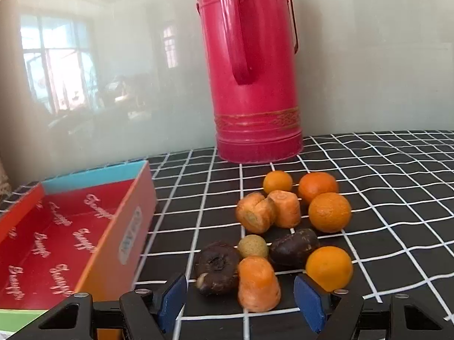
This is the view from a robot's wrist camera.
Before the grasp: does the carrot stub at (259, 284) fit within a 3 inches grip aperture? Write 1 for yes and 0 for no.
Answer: 1
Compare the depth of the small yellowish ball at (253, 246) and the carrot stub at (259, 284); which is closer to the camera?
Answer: The carrot stub.
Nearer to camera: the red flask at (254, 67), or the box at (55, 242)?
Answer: The box.
